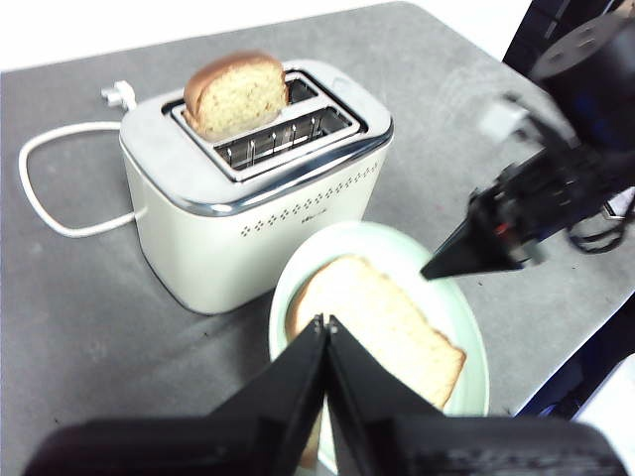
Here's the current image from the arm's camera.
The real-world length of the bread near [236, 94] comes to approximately 100 millimetres.
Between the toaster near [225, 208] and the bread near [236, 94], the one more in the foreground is the toaster.
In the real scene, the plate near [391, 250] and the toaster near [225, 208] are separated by 155 millimetres, point to point.
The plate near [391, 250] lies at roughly 413 millimetres from the camera.
